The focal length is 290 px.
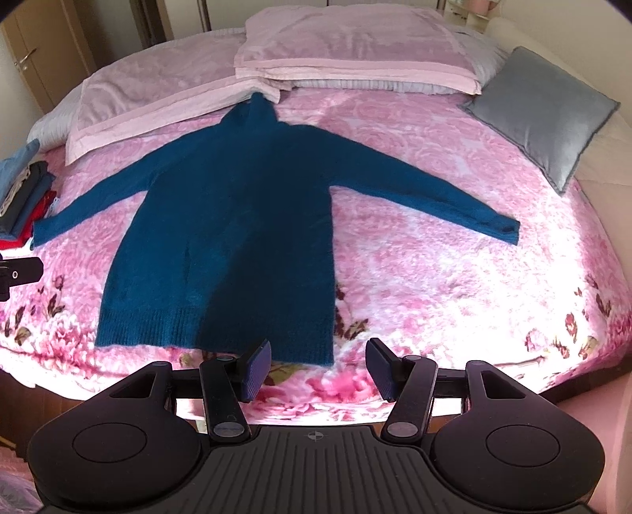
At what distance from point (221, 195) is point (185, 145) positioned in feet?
0.823

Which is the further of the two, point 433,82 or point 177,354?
point 433,82

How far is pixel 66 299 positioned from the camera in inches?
18.58

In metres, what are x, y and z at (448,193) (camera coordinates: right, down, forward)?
(0.291, -0.175, 0.577)

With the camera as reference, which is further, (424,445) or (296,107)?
(296,107)

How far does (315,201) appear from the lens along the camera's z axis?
0.575 meters

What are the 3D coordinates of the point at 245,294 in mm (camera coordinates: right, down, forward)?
(-113, 33, 480)

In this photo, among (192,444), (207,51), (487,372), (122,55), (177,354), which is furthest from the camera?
(122,55)

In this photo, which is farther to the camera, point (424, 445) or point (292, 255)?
point (292, 255)

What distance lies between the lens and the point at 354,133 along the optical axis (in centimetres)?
68.8

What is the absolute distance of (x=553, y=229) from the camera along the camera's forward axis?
1.711ft

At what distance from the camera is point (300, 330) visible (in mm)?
447

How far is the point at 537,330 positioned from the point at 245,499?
1.875ft

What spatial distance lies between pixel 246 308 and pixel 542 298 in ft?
1.814

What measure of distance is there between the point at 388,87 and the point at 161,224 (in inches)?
30.65

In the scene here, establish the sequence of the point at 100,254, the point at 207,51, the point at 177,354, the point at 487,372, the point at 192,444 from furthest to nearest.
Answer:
the point at 207,51 > the point at 100,254 > the point at 177,354 > the point at 487,372 > the point at 192,444

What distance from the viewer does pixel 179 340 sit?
44.3 centimetres

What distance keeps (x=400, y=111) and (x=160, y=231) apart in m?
0.716

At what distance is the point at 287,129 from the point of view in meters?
0.699

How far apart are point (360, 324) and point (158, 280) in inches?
14.61

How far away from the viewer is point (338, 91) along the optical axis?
796 mm

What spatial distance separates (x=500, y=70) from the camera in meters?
0.683

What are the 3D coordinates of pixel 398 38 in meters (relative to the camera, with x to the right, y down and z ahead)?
(0.260, -0.724, 0.665)
